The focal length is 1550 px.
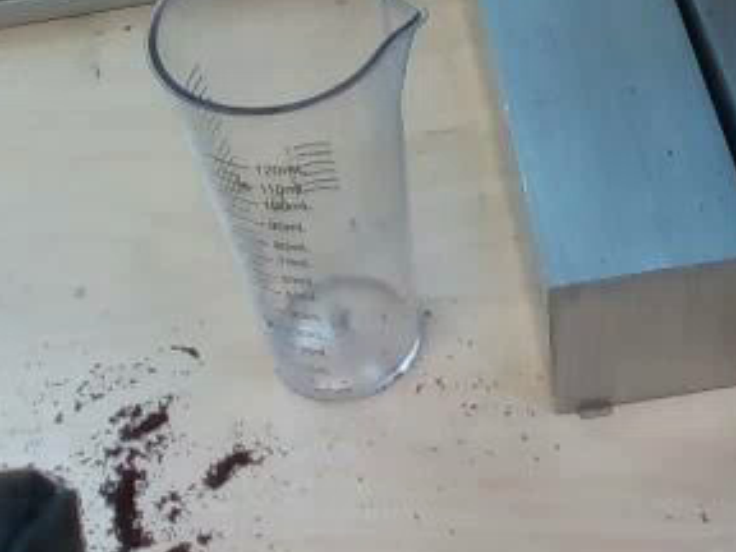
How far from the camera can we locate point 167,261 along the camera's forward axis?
1.435 ft

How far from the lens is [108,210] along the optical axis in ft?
1.485

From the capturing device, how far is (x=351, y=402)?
1.310 feet

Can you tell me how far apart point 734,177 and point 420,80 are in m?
0.135

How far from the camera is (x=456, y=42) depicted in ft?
1.574

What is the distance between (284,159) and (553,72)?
0.337ft

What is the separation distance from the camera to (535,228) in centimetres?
36.1

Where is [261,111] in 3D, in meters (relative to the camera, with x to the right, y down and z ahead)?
(-0.021, -0.032, 0.303)

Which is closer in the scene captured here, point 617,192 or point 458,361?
point 617,192

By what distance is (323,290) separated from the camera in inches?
14.32

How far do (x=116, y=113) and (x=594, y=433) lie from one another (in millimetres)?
187

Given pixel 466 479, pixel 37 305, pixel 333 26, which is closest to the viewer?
pixel 333 26

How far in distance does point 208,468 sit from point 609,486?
100mm

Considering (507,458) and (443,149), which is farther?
(443,149)

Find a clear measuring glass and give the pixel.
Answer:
(292, 172)

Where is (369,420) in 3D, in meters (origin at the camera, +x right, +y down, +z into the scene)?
(0.000, 0.037, 0.395)

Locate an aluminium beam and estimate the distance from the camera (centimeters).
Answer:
(576,16), 40.4 centimeters

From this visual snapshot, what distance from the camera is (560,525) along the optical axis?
1.211 ft

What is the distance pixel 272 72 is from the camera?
1.170 ft
